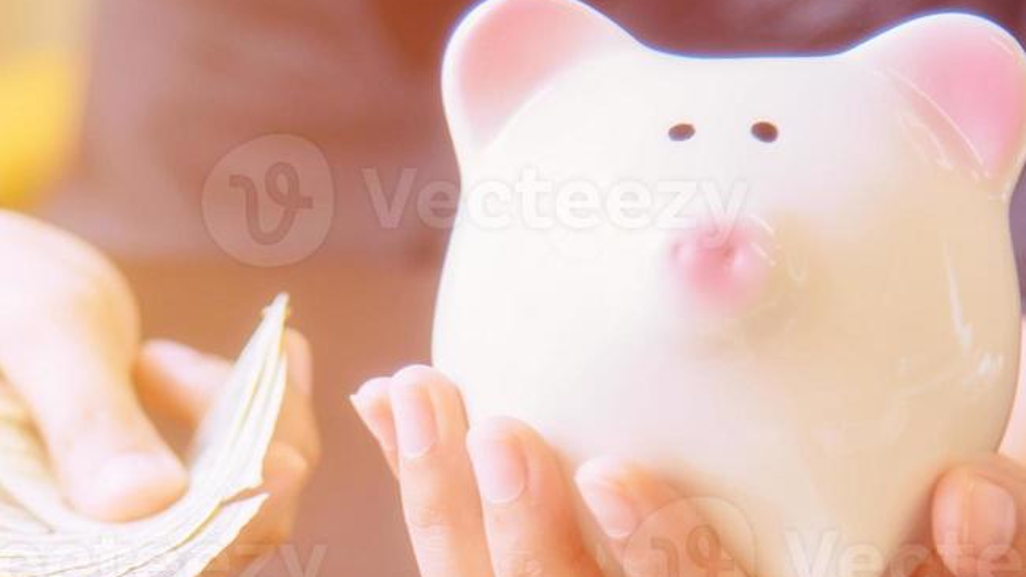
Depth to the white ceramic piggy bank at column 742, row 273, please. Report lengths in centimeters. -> Close to 47.0 cm.
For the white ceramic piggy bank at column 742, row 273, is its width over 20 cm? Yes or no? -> no
